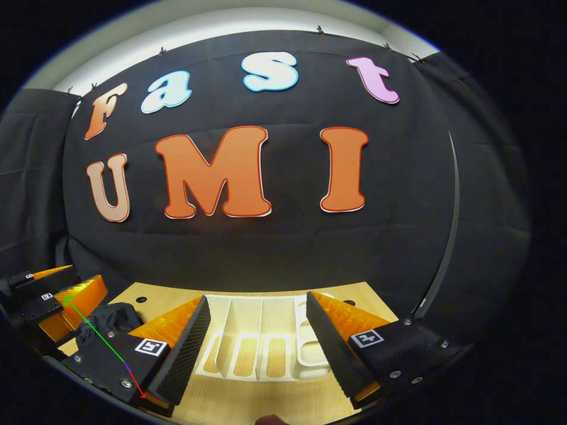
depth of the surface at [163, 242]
About 61.9 cm.
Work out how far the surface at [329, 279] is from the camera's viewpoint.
About 73.9 cm from the camera.
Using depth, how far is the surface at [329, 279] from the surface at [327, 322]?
I'd say 69.5 cm.
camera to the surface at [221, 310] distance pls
Estimated at 43.7 cm.
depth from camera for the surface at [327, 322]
Approximately 10.6 cm.
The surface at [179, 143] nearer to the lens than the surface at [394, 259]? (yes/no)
yes
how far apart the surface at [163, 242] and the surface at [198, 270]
roughly 19.2 cm
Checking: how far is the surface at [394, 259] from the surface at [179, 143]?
Roughly 101.7 cm.
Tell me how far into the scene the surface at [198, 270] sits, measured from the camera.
I'd estimate 67.0 cm.
